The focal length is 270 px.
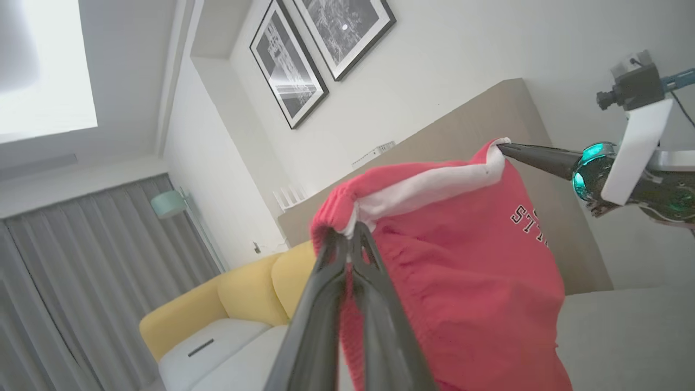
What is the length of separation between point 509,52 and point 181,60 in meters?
2.231

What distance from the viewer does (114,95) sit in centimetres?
216.2

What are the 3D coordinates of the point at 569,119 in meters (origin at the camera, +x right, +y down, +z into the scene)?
(0.705, -0.278, 0.816)

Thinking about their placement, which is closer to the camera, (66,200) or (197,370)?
(197,370)

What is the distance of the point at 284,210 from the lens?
185.8cm

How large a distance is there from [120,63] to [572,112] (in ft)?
9.117

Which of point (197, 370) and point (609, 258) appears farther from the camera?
point (197, 370)

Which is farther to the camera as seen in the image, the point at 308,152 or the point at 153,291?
the point at 153,291

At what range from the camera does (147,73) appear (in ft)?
6.985

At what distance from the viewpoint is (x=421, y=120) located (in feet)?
3.874

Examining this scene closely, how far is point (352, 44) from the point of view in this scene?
1.262m

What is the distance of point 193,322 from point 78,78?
2.116 meters

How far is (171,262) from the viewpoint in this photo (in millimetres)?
3115

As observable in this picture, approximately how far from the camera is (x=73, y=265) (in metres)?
2.556

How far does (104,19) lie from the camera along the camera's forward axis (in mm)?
1562

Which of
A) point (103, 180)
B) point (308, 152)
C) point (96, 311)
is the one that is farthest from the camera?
point (103, 180)

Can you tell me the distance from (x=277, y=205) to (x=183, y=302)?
1.354 metres

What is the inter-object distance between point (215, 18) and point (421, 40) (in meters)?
1.408

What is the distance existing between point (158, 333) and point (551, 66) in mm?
3013

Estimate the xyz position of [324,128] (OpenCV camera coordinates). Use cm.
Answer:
(-13.6, -47.4, 160.9)

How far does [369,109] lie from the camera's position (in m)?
1.349

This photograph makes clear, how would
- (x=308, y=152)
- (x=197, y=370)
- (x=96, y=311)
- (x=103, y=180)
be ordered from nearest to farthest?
(x=197, y=370), (x=308, y=152), (x=96, y=311), (x=103, y=180)

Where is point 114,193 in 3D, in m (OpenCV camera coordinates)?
(-2.679, -0.160, 2.958)
